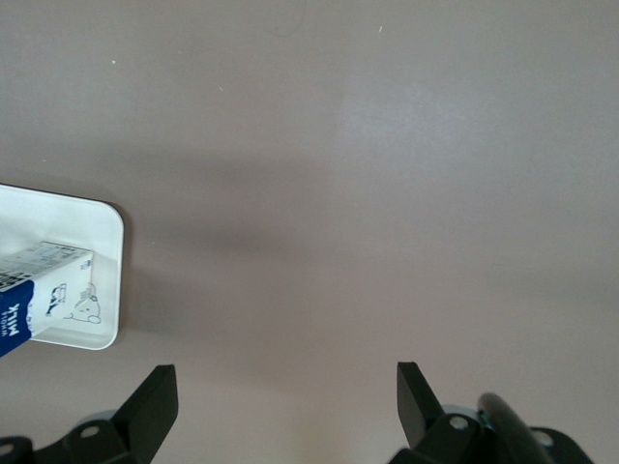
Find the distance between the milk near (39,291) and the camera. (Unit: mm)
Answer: 416 millimeters.
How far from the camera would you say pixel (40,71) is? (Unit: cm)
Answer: 46 centimeters from the camera.
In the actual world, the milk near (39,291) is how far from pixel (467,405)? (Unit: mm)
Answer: Roughly 591 millimeters.
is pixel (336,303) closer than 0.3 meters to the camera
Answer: No
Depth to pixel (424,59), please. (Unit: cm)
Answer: It's about 45 centimeters away.
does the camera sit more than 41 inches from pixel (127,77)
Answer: No
